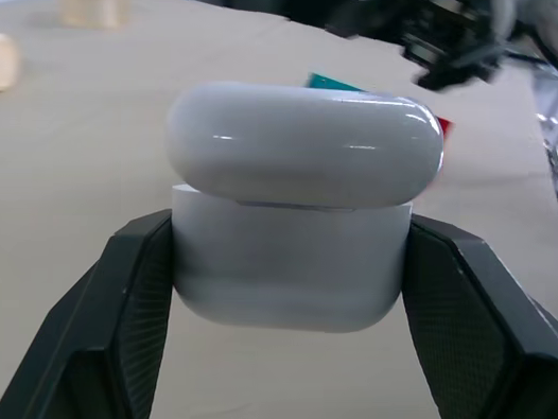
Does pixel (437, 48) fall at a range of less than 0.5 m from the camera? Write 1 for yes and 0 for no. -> 1
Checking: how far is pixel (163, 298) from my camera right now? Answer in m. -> About 0.082 m.
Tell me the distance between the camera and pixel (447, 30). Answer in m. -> About 0.281 m.
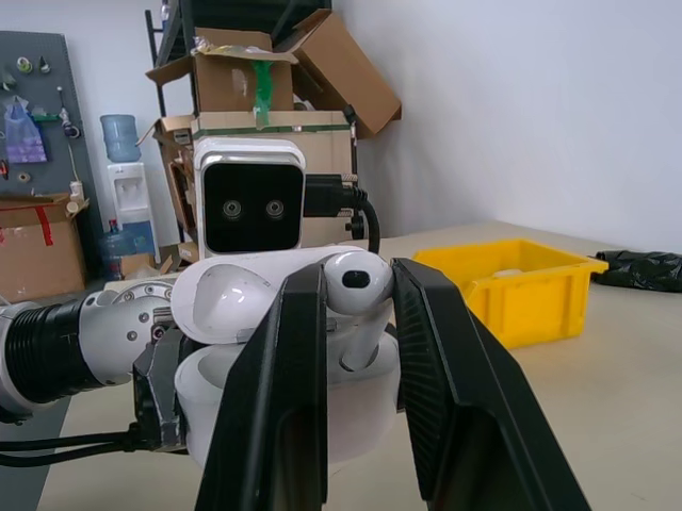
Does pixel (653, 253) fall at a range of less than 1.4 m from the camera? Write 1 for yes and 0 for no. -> 1
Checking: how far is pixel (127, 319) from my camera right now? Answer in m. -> About 0.215 m.
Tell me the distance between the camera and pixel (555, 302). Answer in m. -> About 0.384 m.
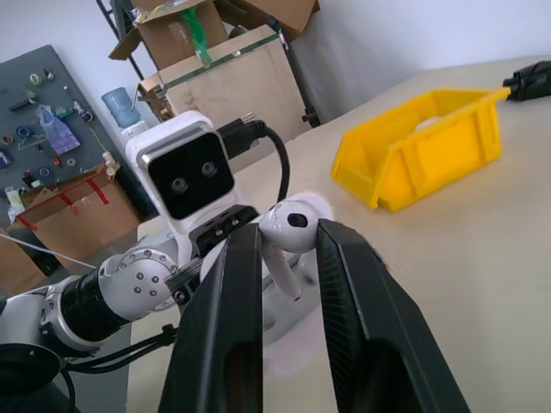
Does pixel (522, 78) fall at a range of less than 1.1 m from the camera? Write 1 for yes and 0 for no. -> 1
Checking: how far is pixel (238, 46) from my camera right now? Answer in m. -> About 1.000 m.
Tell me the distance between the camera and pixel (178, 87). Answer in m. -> About 0.998 m.
